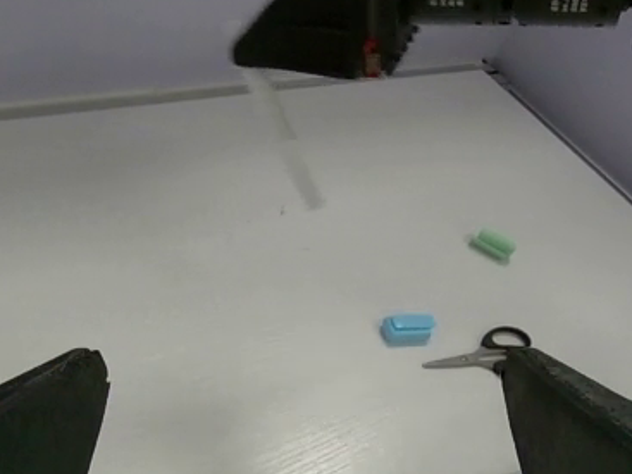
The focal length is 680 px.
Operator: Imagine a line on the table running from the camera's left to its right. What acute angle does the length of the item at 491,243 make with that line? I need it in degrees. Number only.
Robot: 34
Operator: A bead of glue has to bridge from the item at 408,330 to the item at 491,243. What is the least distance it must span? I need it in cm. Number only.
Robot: 14.2
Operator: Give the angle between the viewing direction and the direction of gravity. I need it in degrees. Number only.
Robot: 48
